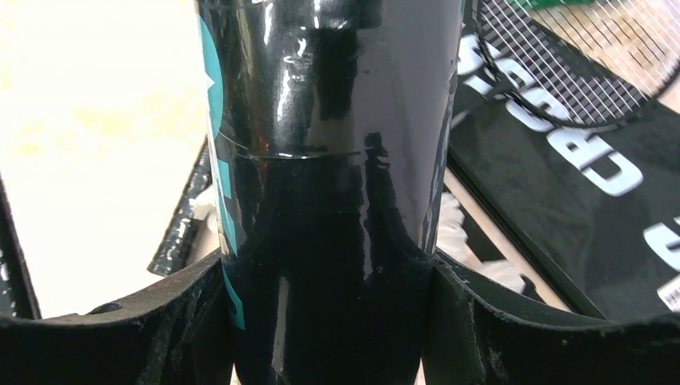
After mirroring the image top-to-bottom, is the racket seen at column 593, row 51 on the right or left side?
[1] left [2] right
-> [2] right
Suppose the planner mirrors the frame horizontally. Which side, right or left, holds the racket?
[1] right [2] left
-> [2] left
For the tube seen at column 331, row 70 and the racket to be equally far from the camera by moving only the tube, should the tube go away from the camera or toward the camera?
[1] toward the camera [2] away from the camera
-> [2] away from the camera
